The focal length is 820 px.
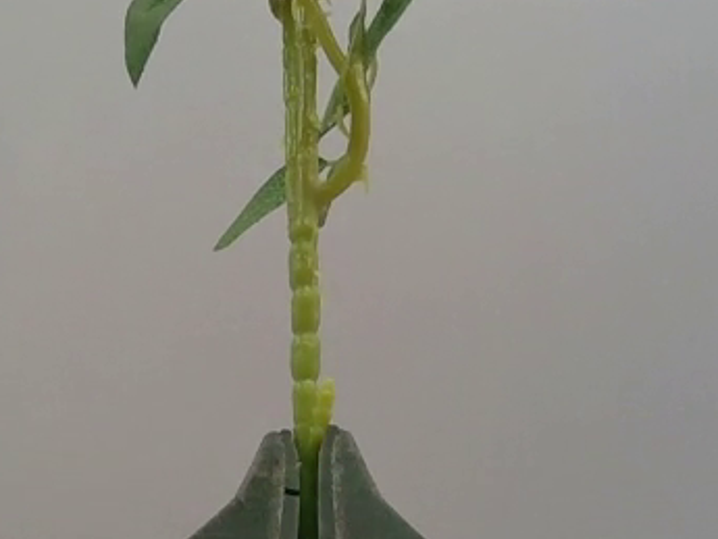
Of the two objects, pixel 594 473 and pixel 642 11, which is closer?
pixel 594 473

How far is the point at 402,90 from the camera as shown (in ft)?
1.546

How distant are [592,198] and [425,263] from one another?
9.8 cm

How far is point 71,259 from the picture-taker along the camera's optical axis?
1.484 feet

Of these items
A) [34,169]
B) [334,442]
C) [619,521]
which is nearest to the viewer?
[334,442]

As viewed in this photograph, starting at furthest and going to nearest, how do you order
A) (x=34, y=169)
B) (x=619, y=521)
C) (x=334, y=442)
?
(x=34, y=169), (x=619, y=521), (x=334, y=442)

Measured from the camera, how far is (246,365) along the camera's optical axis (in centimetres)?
44.2

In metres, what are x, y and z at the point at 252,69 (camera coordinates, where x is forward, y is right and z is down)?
(0.474, -0.061, -0.113)

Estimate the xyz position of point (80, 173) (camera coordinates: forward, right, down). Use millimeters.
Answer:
(461, -158, -54)

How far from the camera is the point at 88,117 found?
46.7 centimetres

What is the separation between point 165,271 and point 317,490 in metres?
0.357

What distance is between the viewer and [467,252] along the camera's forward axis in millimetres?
453

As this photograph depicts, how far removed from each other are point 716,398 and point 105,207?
1.145 ft

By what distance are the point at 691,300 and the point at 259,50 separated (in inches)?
10.88

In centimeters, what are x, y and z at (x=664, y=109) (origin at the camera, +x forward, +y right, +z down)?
(46.9, 16.9, -8.8)

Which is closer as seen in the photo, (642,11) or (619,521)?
(619,521)

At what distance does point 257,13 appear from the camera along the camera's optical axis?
0.481 meters

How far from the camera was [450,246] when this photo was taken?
454 millimetres

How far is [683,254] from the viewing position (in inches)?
17.81

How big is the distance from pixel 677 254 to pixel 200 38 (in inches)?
11.48

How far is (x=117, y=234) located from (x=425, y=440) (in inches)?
8.06

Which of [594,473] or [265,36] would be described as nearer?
[594,473]

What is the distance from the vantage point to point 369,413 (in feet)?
1.434
